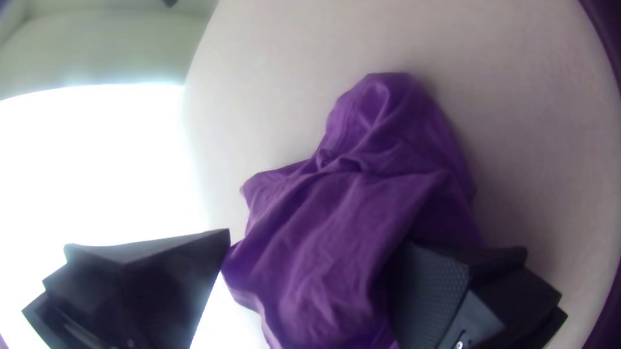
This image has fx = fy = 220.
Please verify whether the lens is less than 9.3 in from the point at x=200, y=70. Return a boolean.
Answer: false
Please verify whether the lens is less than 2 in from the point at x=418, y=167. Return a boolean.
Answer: false
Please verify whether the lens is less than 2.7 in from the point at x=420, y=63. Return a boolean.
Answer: false
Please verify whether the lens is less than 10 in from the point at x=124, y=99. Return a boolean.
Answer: false
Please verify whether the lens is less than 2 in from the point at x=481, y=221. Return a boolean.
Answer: false
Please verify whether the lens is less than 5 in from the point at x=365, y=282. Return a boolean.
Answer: true
